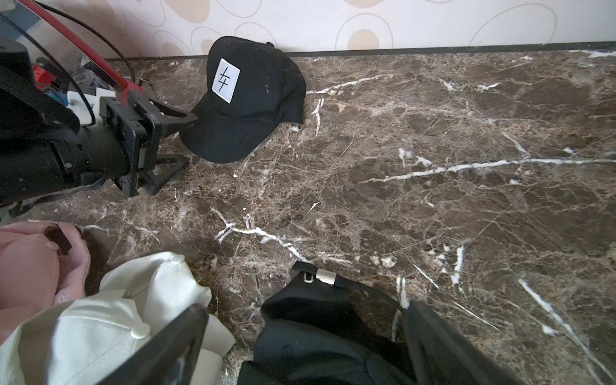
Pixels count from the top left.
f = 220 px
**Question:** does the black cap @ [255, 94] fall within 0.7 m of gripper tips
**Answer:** Yes.

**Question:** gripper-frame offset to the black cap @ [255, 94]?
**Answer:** Left 0.081 m, then up 0.065 m, then forward 0.289 m.

